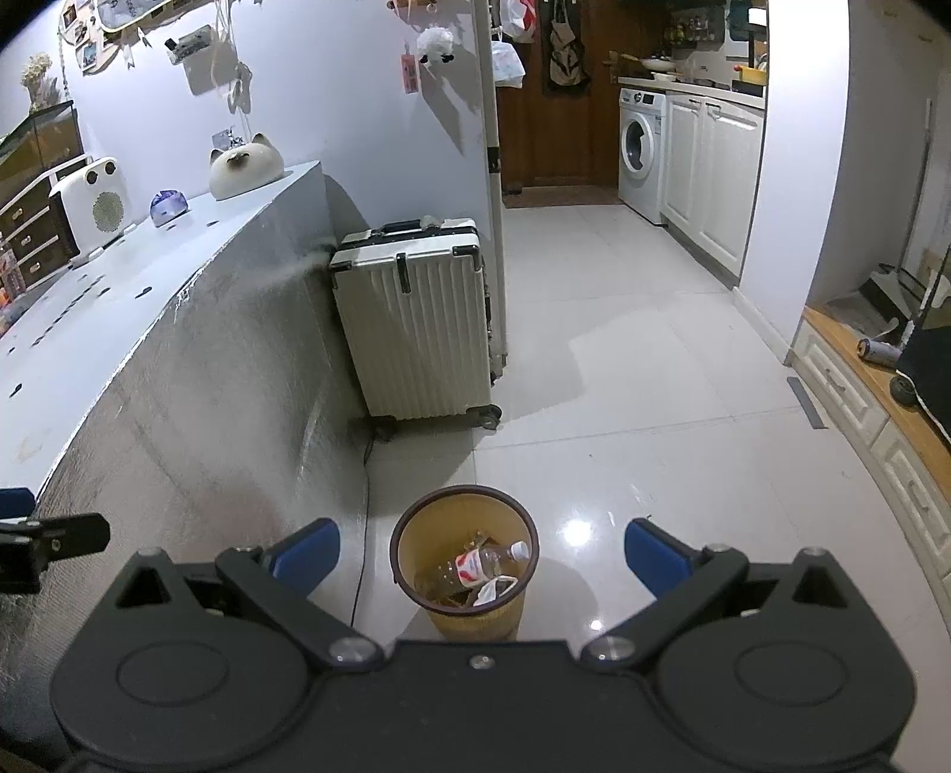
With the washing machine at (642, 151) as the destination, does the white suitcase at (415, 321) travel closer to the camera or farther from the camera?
farther
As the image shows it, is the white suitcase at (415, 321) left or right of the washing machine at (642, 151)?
left
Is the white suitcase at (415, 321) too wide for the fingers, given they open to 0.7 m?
nope
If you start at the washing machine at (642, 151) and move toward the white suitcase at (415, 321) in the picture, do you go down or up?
down
